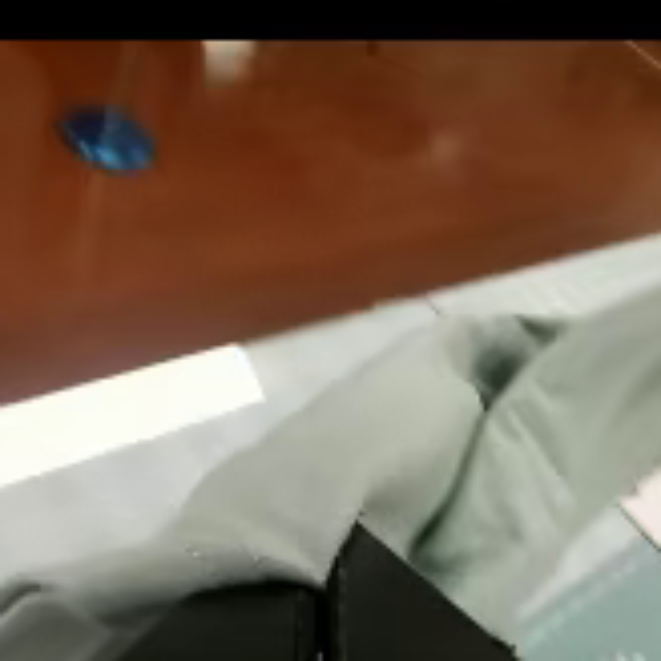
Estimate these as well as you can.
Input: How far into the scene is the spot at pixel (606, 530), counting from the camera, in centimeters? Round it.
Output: 101
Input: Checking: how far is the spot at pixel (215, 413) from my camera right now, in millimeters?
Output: 913
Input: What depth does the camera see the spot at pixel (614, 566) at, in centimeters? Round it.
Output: 97
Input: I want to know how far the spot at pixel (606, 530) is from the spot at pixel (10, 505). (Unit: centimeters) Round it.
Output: 60
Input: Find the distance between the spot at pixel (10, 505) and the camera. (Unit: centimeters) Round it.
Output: 75
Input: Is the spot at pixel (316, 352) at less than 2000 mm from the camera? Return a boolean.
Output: True
